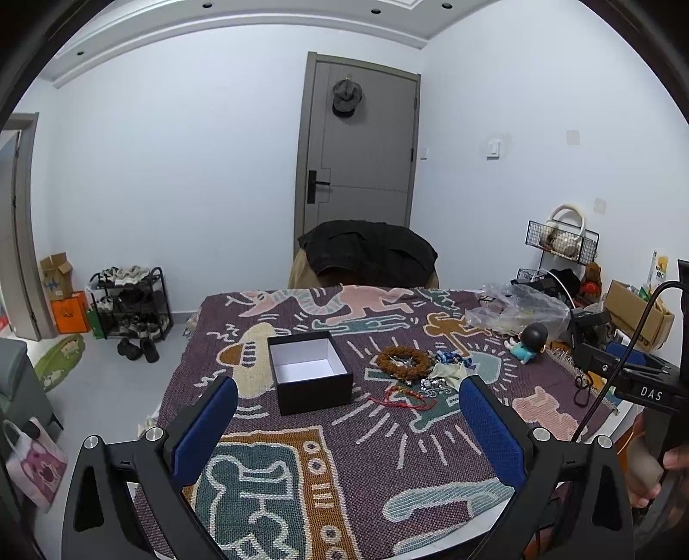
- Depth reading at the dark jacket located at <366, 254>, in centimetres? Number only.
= 90.1
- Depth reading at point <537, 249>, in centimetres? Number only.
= 91.1
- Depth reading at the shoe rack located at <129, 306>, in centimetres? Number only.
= 143.2
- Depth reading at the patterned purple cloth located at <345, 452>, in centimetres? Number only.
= 28.5
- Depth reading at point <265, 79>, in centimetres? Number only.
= 128.2
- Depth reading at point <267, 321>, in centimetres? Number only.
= 56.7
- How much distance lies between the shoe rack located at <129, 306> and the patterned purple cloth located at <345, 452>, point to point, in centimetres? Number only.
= 193.8
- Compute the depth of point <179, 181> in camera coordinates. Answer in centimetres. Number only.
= 142.3
